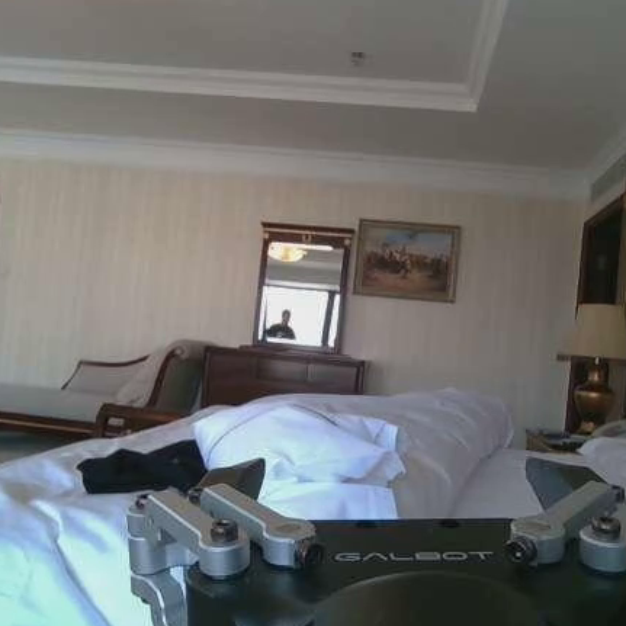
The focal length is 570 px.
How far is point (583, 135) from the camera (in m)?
3.79
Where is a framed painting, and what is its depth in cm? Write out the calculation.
Position in the image: (407, 259)
Edges: (356, 256), (456, 264)
Span in pixels = sqrt((456 - 356)^2 + (264 - 256)^2) = 100 px
Physical span ≈ 78.9 cm
Distance from the camera = focal length * physical span / span in pixels = 570 * 78.9 / 100 = 449.7 cm
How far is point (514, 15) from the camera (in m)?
2.55
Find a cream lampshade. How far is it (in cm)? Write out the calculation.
Position in the image: (600, 339)
Edges: (584, 305), (612, 406)
Span in pixels = sqrt((612 - 584)^2 + (406 - 305)^2) = 105 px
Physical span ≈ 56.6 cm
Distance from the camera = focal length * physical span / span in pixels = 570 * 56.6 / 105 = 307.3 cm
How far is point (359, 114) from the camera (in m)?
3.76
